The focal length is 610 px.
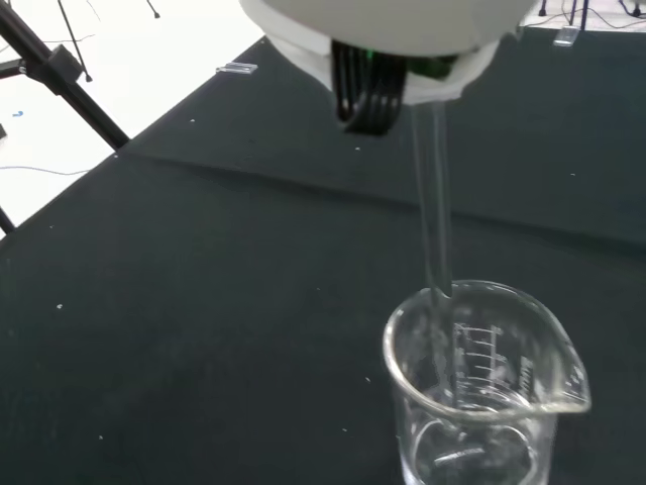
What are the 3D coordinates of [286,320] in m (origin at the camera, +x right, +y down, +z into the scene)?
(-0.025, 0.049, 0.389)

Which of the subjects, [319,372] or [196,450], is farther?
[319,372]

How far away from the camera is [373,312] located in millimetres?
384

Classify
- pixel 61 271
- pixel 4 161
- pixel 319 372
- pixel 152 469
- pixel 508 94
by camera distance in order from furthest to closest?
pixel 4 161 → pixel 508 94 → pixel 61 271 → pixel 319 372 → pixel 152 469

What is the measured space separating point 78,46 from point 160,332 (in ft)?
9.099

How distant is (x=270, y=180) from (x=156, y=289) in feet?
0.458

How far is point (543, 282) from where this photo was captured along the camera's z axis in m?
0.384

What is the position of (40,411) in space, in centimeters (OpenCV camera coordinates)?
(-16.5, 9.7, 36.0)

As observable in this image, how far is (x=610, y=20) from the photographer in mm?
2353

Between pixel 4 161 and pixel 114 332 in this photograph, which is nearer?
pixel 114 332

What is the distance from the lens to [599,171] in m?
0.462

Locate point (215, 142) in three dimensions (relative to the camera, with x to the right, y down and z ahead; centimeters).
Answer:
(-10.2, -9.3, 57.3)

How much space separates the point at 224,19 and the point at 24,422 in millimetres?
2711

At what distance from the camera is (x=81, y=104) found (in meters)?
0.588

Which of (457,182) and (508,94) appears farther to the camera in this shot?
(508,94)

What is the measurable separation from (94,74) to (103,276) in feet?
7.779

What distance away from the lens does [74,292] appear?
1.434ft

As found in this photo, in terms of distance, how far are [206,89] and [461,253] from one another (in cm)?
37.3

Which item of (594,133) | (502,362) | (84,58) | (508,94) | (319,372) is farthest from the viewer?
(84,58)

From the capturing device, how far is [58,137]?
7.021 feet

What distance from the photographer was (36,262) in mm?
469

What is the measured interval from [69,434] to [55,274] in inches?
5.91

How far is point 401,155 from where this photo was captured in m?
0.516
